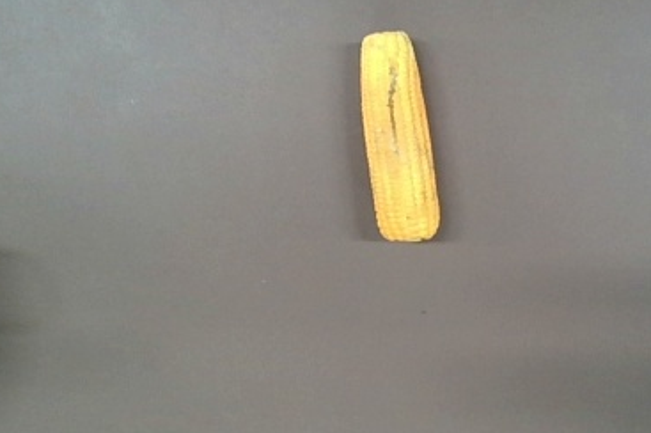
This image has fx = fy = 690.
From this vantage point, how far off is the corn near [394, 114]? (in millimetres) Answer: about 492 millimetres
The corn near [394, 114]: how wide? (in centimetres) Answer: about 4.5 centimetres
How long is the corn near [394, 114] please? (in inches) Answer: about 5.9 inches
